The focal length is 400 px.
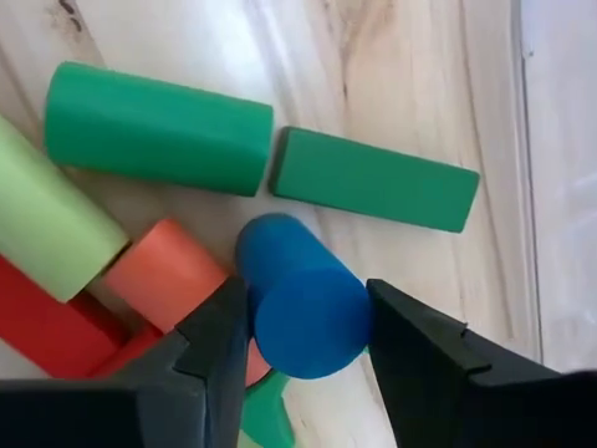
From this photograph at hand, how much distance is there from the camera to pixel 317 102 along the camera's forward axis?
5.76 inches

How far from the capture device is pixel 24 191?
0.106 meters

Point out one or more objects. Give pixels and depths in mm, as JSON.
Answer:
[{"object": "blue cylinder", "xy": [300, 299], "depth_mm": 94}]

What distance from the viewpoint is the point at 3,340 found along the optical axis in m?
0.130

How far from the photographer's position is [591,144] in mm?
178

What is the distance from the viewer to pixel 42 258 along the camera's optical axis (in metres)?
0.109

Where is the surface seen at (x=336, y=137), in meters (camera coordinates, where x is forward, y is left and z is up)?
(0.137, -0.012, 0.029)

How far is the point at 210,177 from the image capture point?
117 mm

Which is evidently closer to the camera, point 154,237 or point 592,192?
point 154,237

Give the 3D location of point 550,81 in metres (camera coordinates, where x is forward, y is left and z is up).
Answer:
(0.166, -0.100, 0.057)

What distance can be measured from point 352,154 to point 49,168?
0.095 meters

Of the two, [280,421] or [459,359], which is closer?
[459,359]

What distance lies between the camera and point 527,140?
0.560 ft

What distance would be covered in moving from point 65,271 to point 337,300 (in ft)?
0.256

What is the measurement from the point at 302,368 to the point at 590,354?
18.1cm

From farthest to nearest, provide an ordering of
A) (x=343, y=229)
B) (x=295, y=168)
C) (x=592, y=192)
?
(x=592, y=192) > (x=343, y=229) > (x=295, y=168)

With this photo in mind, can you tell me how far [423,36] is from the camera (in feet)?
0.492

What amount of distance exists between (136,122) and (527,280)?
177 mm
